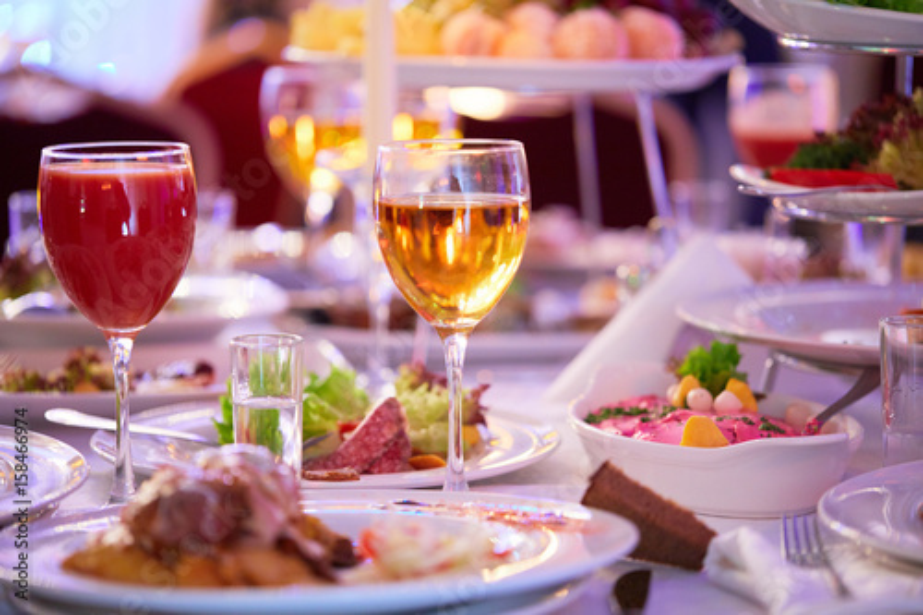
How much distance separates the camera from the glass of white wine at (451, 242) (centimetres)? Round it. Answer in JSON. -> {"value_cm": 91}
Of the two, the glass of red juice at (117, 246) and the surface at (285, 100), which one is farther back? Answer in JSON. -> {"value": "surface at (285, 100)"}
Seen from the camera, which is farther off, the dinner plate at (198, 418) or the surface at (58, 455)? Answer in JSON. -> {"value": "dinner plate at (198, 418)"}
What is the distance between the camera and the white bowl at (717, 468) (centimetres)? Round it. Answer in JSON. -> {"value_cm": 92}
